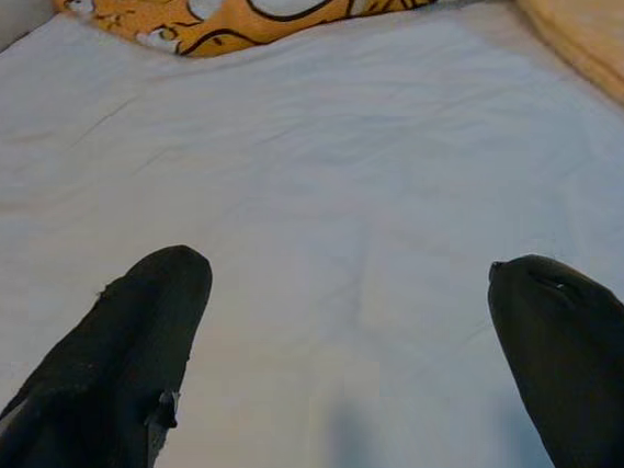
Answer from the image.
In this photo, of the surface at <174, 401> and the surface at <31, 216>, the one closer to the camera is the surface at <174, 401>.
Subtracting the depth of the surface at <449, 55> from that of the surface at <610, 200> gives -0.144 m.
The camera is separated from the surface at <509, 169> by 0.318 m.
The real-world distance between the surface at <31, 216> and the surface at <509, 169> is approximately 0.445 m.
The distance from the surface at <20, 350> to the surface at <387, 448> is 0.279 m.
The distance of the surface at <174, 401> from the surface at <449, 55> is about 0.428 m.
